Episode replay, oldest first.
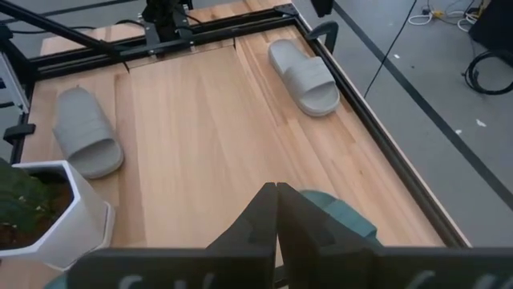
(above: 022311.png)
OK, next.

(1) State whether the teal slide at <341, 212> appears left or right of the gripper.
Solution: Right.
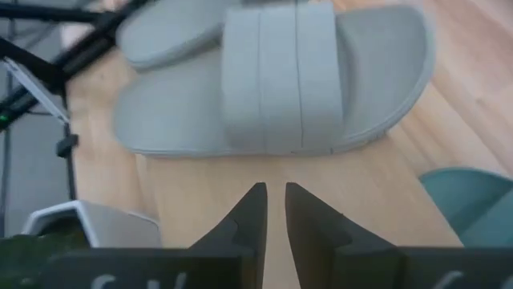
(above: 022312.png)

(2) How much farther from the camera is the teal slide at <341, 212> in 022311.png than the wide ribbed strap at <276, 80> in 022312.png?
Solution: 0.268 m.
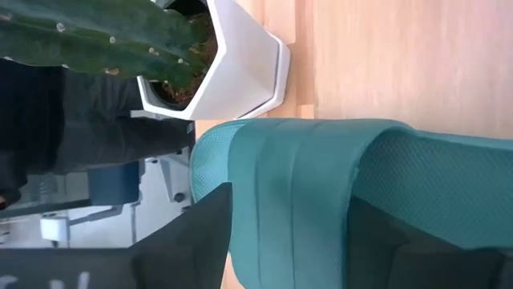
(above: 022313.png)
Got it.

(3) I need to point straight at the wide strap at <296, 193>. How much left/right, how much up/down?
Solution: 0.007 m to the right, 0.000 m down.
